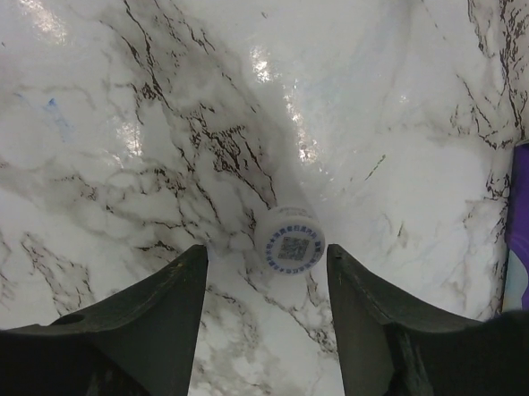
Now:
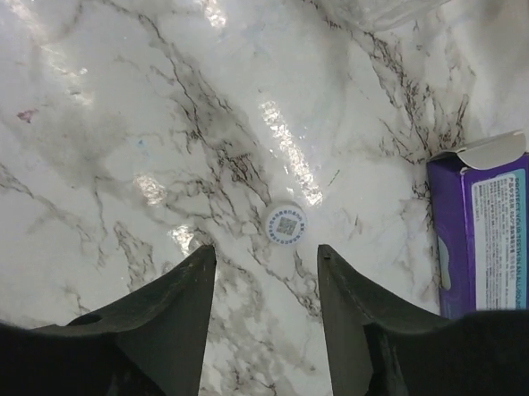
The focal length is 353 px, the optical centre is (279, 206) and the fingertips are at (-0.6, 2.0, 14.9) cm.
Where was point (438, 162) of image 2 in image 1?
out of view
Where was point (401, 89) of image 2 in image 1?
[500, 25]
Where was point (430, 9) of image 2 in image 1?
out of view
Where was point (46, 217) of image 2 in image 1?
out of view
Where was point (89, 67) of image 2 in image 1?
out of view
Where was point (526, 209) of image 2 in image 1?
out of view
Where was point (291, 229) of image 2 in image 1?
[300, 251]
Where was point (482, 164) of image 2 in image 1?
out of view
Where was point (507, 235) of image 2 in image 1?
out of view
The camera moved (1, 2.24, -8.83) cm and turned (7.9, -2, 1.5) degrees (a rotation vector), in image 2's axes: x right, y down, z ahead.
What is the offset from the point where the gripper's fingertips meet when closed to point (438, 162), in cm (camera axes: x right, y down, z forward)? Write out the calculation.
Same point in image 1: out of view, so can't triangulate
Estimated depth ~ 23.7 cm
Right of the camera = (x - centre x) * depth / focal length = (438 - 279) * 23.7 / 353 = 10.7 cm
Down from the camera = (y - centre y) * depth / focal length = (162 - 206) * 23.7 / 353 = -3.0 cm
Offset = (right, down, depth) - fingertips = (10.7, -3.0, 23.7) - (-0.6, 2.0, 14.9) = (11.3, -5.0, 8.8) cm
Between the fingers? no
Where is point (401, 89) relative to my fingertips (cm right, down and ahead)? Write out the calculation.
Same point in image 1: (500, 25)
Lens distortion: small
Corrected for the turn = (500, 25) rotated by (-7.9, 2, -1.5) degrees = (500, 74)
Disparity in x = 500 - 401 = 99 px
Pixels from centre = 500 - 279 = 221 px
Depth = (focal length * move right - pixels from centre * move ahead) / disparity = (353 * 1 - 221 * (-8.83)) / 99 = (353 - (-1951.43)) / 99 = 2304.43 / 99 = 23.3 cm
Right of the camera = (x - centre x) * depth / focal length = (401 - 279) * 23.3 / 353 = 8.1 cm
Down from the camera = (y - centre y) * depth / focal length = (89 - 206) * 23.3 / 353 = -7.7 cm
Offset = (right, down, depth) - fingertips = (8.1, -7.7, 23.3) - (-0.6, 2.0, 14.9) = (8.7, -9.7, 8.4) cm
Between the fingers? no
